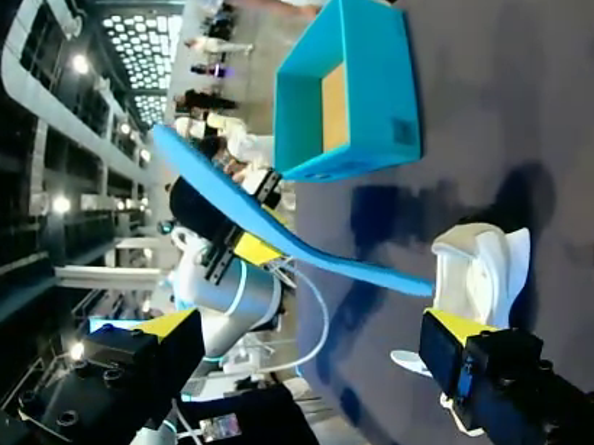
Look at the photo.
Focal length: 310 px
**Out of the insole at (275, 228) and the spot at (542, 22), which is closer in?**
Closer: the insole at (275, 228)

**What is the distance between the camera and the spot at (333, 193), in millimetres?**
The depth is 757 millimetres.

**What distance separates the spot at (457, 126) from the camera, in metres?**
It's roughly 0.386 metres from the lens.

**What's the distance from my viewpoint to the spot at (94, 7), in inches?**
191.3 inches from the camera.

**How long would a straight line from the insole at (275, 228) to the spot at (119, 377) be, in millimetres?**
About 128 millimetres.

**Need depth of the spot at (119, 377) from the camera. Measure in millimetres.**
The spot at (119, 377) sits about 59 millimetres away.

